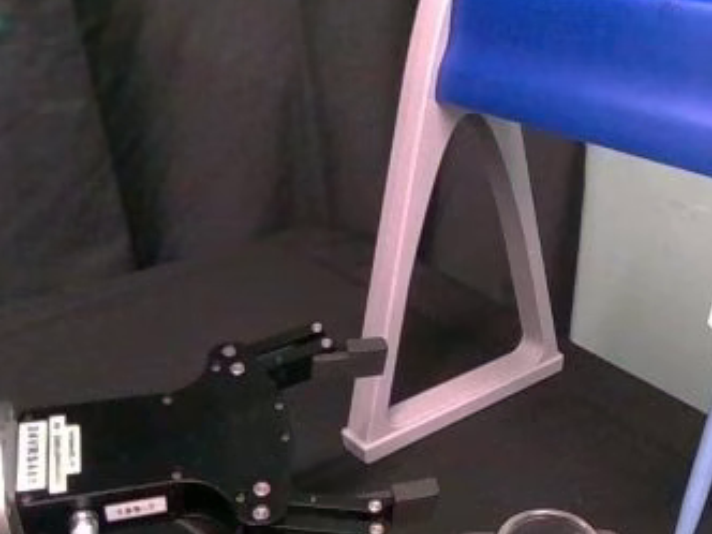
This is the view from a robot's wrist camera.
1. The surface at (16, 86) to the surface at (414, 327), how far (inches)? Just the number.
13.8
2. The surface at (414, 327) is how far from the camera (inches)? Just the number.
25.7
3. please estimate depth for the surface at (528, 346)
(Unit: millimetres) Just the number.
583
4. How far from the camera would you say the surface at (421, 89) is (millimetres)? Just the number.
443
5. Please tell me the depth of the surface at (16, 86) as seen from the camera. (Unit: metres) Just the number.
0.677
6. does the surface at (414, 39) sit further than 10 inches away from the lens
Yes
